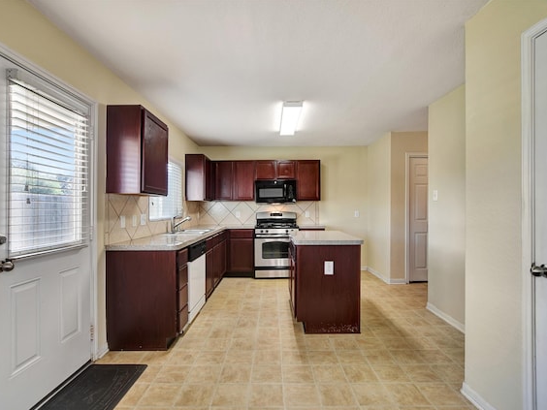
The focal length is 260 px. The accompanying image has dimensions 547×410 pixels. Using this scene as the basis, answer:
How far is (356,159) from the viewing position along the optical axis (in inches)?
206

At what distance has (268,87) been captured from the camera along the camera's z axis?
2610mm

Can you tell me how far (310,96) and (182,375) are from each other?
2.81 metres

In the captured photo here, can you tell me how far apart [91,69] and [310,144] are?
3.70m

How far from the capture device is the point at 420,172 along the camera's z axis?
4.22 m

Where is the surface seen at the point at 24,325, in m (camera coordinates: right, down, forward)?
(-1.45, 0.70, 1.53)

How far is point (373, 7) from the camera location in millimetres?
1565

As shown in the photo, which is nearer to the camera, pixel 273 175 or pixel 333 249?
pixel 333 249

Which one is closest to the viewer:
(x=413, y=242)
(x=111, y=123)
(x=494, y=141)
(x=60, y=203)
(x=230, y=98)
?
(x=494, y=141)

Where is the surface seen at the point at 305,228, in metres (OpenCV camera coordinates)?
(0.60, 0.44, 4.95)

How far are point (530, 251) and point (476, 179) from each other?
51cm

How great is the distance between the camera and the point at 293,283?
2865 mm

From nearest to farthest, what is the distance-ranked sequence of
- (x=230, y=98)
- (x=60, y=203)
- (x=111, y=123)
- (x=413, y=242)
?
1. (x=60, y=203)
2. (x=111, y=123)
3. (x=230, y=98)
4. (x=413, y=242)

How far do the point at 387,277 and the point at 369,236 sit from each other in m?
1.03

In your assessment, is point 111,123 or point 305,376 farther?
point 111,123

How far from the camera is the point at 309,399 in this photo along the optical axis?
167 centimetres

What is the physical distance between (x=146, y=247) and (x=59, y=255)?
61 centimetres

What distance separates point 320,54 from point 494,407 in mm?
2575

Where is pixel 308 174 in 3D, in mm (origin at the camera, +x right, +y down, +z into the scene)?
(672, -568, 4933)

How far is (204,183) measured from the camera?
448cm

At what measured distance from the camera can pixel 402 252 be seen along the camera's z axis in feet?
13.9

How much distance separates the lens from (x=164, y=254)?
7.54ft

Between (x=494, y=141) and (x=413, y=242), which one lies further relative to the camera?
(x=413, y=242)
